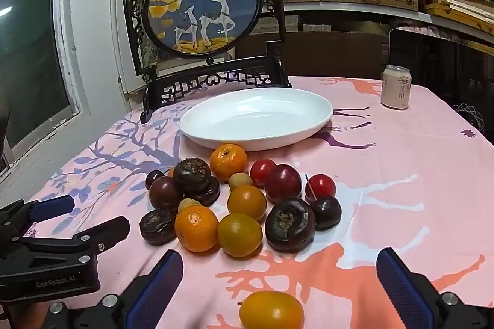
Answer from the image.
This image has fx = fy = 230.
Tell me which of the round deer painting and the dark wrinkled fruit located at [289, 221] is more distant from the lens.
A) the dark wrinkled fruit
B) the round deer painting
B
What does the dark wrinkled fruit located at [289, 221] measure across?
A) 0.9cm
B) 1.5cm
C) 2.4cm
D) 4.1cm
D
